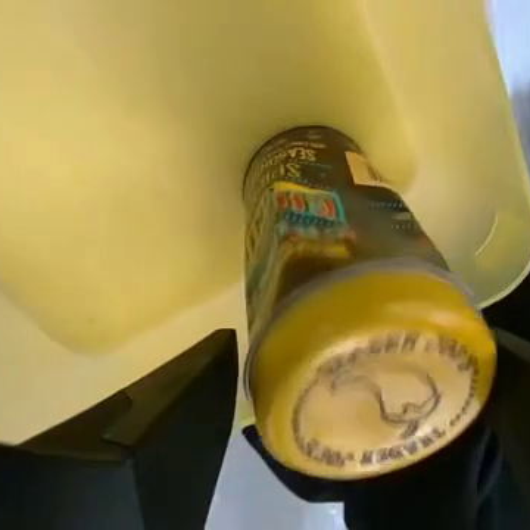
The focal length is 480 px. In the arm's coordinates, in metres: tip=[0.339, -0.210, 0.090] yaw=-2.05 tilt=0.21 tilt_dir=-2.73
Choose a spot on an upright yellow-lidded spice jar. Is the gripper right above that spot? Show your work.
Upright yellow-lidded spice jar: at (346, 315)
Spot straight below the gripper: (364, 349)
Offset right in the picture: about -0.009 m
Offset up in the picture: about 0.024 m
Picture right, in the arm's axes = (cos(yaw), sin(yaw)) = (cos(-2.05), sin(-2.05)) = (-0.461, -0.887)
Picture up, in the arm's axes = (-sin(yaw), cos(yaw)) = (0.887, -0.461)
Move = offset right * picture right + offset up * picture up = -0.009 * (-0.461, -0.887) + 0.024 * (0.887, -0.461) = (0.025, -0.003) m
Goal = tip + move = (0.339, -0.210) + (0.025, -0.003) = (0.364, -0.213) m
Length of the move = sqrt(0.025^2 + (-0.003)^2) = 0.025 m
Lined up (within 0.02 m)? 0.025 >= 0.02, so no
